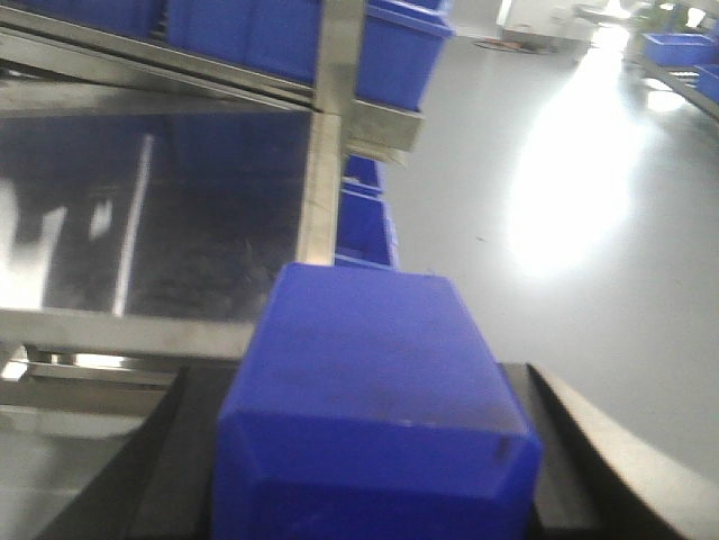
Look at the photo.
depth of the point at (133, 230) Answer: approx. 21.4 inches
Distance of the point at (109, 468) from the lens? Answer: approx. 3.2 inches
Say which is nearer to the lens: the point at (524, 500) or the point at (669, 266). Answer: the point at (524, 500)
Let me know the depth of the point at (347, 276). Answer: approx. 4.5 inches
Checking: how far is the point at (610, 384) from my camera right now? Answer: approx. 60.3 inches
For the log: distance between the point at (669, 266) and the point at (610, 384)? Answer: approx. 31.9 inches
